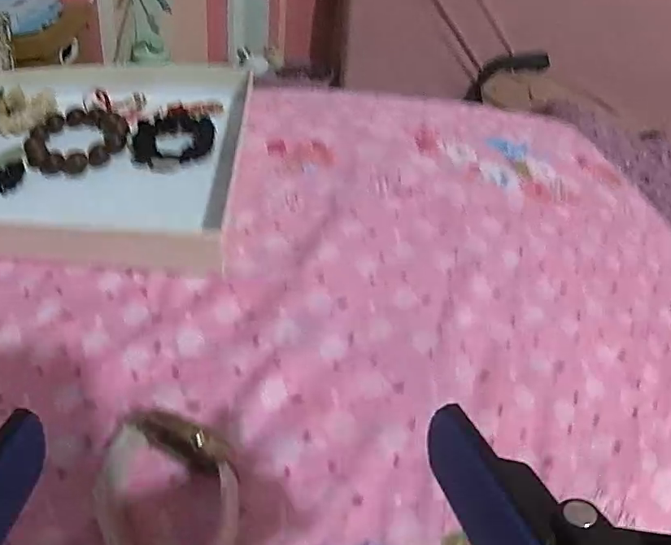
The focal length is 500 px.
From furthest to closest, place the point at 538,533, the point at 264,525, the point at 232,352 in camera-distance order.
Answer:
the point at 232,352
the point at 264,525
the point at 538,533

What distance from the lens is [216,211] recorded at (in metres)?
0.325

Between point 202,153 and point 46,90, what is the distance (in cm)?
20.9

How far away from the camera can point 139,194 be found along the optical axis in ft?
1.099

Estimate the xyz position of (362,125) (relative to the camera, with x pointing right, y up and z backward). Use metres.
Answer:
(0.027, 0.128, -0.431)

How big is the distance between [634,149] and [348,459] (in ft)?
2.891

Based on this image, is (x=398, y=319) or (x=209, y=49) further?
(x=209, y=49)

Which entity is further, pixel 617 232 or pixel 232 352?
pixel 617 232

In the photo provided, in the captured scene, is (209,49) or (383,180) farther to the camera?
(209,49)

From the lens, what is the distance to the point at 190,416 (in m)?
0.224

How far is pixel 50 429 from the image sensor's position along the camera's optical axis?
202 millimetres

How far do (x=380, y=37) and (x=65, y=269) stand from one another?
84.3cm

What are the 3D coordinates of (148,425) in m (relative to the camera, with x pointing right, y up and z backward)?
(-0.075, -0.064, -0.189)

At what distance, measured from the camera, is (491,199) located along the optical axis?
372 millimetres

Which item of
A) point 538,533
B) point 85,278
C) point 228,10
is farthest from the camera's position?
point 228,10

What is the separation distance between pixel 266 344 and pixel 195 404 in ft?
0.165

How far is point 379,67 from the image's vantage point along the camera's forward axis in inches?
37.97

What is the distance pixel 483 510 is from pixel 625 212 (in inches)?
16.52

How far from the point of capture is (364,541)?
19.3 cm

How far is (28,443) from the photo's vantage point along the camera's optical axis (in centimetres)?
8.8

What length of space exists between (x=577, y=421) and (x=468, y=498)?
0.193 meters

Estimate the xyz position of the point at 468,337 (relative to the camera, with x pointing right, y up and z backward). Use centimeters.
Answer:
(7.7, -3.6, -28.0)

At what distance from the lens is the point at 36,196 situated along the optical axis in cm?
31.8
